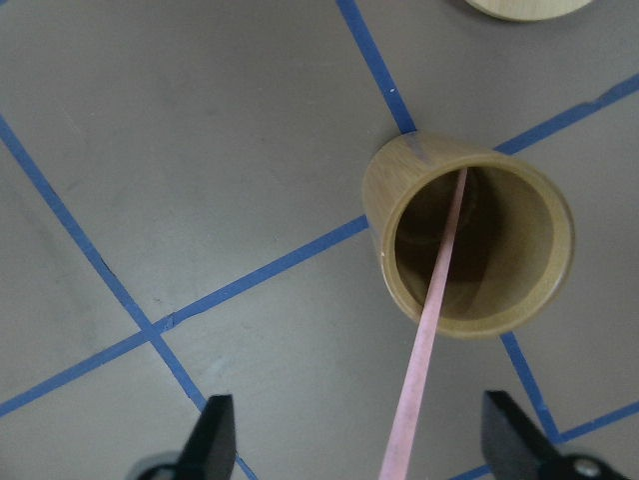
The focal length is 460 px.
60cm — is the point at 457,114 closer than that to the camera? yes
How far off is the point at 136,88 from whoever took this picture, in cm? about 30.1cm
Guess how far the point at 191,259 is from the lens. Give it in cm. about 33.6cm
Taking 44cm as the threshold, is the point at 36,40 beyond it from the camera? no
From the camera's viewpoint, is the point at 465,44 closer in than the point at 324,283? yes
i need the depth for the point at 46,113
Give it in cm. about 30.6cm
